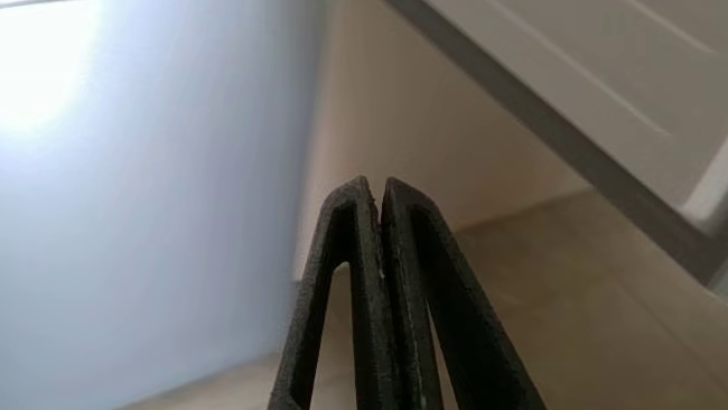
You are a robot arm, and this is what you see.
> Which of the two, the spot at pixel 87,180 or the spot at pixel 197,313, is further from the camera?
the spot at pixel 197,313
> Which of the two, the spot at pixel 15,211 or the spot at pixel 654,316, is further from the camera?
the spot at pixel 654,316
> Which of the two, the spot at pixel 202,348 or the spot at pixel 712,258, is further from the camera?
the spot at pixel 202,348
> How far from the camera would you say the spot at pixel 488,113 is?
~131.5 cm
